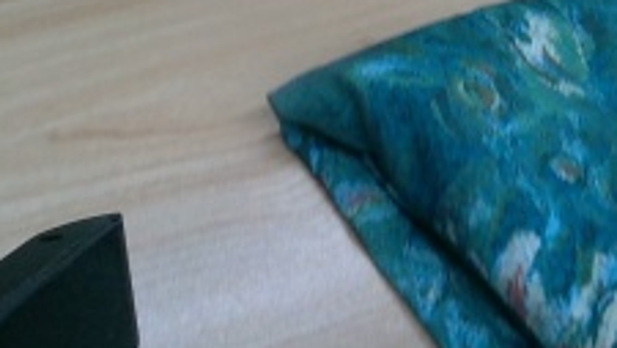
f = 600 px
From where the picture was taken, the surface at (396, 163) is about 0.146 meters away.
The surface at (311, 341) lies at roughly 0.135 meters from the camera.
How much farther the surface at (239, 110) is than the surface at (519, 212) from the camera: 0.038 meters.
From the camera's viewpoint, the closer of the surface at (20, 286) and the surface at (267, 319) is the surface at (20, 286).
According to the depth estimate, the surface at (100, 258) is 0.080 meters from the camera.
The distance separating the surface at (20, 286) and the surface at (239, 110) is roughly 0.108 meters.
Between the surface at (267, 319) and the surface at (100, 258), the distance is 0.063 meters.
